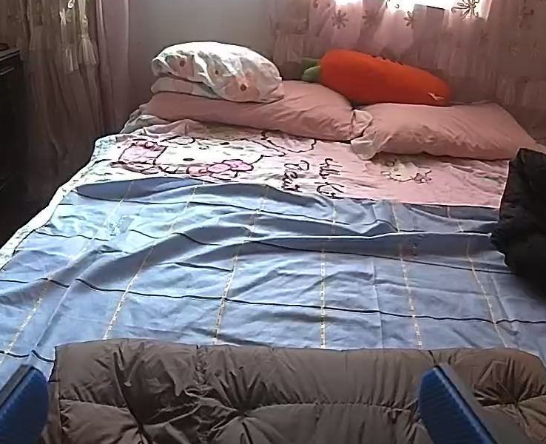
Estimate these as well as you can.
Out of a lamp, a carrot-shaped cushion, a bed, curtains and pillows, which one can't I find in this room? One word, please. Lamp
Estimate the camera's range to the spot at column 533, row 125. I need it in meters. around 1.62 m
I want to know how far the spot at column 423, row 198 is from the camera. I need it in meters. around 1.10 m
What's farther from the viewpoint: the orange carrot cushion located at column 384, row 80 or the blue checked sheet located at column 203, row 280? the orange carrot cushion
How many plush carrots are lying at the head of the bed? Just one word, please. One
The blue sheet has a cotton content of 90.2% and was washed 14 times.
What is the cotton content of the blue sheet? 90.2%
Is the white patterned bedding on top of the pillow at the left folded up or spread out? Folded up
